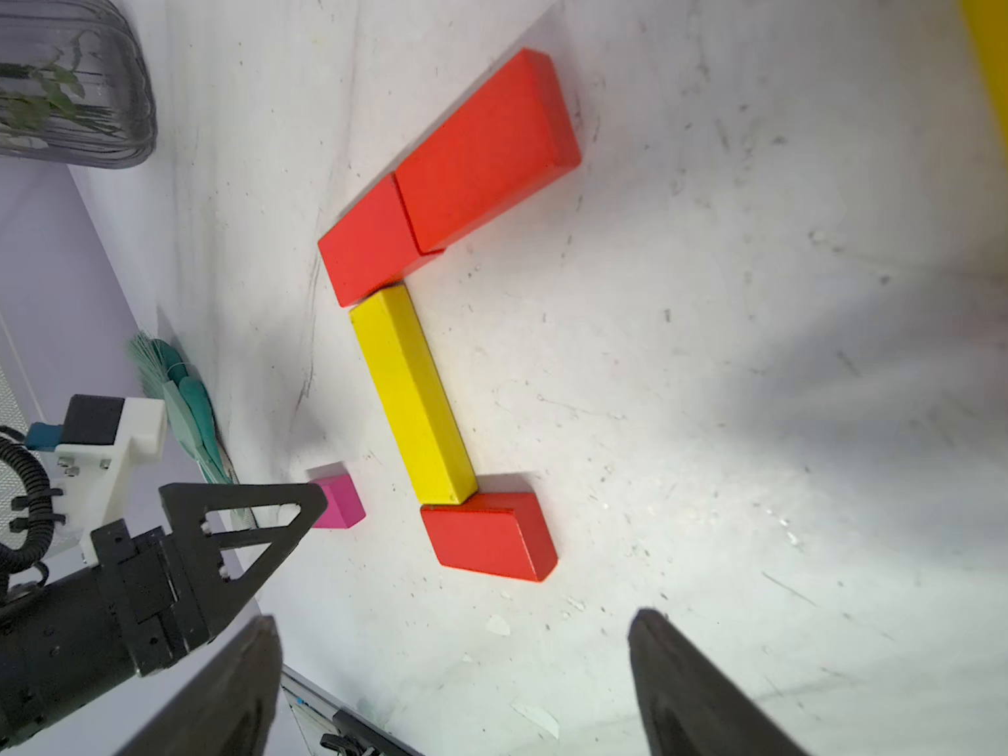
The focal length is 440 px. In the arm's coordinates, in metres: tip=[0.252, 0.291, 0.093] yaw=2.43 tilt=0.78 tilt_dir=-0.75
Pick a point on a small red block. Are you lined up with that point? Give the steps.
Small red block: at (369, 250)
Going straight down, the gripper lands at: (620, 475)
Gap right in the picture ~ -0.105 m
Gap up in the picture ~ 0.057 m
Picture right, in the arm's axes = (cos(yaw), sin(yaw)) = (cos(2.43), sin(2.43)) = (-0.757, 0.653)
Picture up, in the arm's axes = (-sin(yaw), cos(yaw)) = (-0.653, -0.757)
Move = gap right * picture right + gap up * picture up = -0.105 * (-0.757, 0.653) + 0.057 * (-0.653, -0.757) = (0.042, -0.112) m
Goal = tip + move = (0.252, 0.291) + (0.042, -0.112) = (0.294, 0.179) m
Distance to move = sqrt(0.042**2 + (-0.112)**2) = 0.120 m
Lined up (within 0.02 m)? 0.120 >= 0.02, so no
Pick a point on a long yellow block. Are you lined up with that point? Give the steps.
Long yellow block: at (386, 323)
Going straight down, the gripper lands at: (620, 475)
Gap right in the picture ~ -0.097 m
Gap up in the picture ~ 0.031 m
Picture right, in the arm's axes = (cos(yaw), sin(yaw)) = (cos(2.43), sin(2.43)) = (-0.757, 0.653)
Picture up, in the arm's axes = (-sin(yaw), cos(yaw)) = (-0.653, -0.757)
Move = gap right * picture right + gap up * picture up = -0.097 * (-0.757, 0.653) + 0.031 * (-0.653, -0.757) = (0.053, -0.087) m
Goal = tip + move = (0.252, 0.291) + (0.053, -0.087) = (0.305, 0.204) m
Distance to move = sqrt(0.053**2 + (-0.087)**2) = 0.102 m
Lined up (within 0.02 m)? 0.102 >= 0.02, so no
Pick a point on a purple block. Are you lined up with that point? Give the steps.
Purple block: at (342, 515)
Going straight down, the gripper lands at: (620, 475)
Gap right in the picture ~ -0.153 m
Gap up in the picture ~ -0.095 m
Picture right, in the arm's axes = (cos(yaw), sin(yaw)) = (cos(2.43), sin(2.43)) = (-0.757, 0.653)
Picture up, in the arm's axes = (-sin(yaw), cos(yaw)) = (-0.653, -0.757)
Move = gap right * picture right + gap up * picture up = -0.153 * (-0.757, 0.653) + (-0.095) * (-0.653, -0.757) = (0.178, -0.028) m
Goal = tip + move = (0.252, 0.291) + (0.178, -0.028) = (0.430, 0.263) m
Distance to move = sqrt(0.178**2 + (-0.028)**2) = 0.180 m
Lined up (within 0.02 m)? 0.180 >= 0.02, so no
